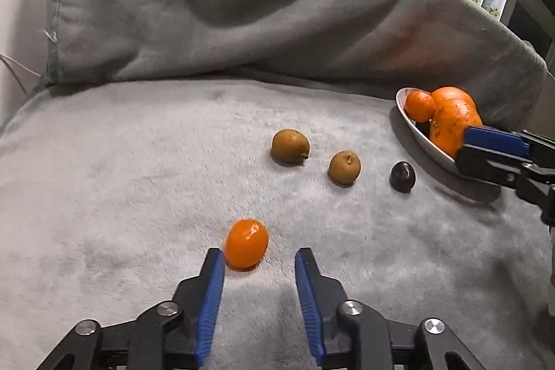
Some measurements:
**i wonder if the small orange is wider than 10 mm
Return a boolean.**
true

**What's the length of the vector from the grey blanket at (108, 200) to the small orange at (246, 244)?**
98 mm

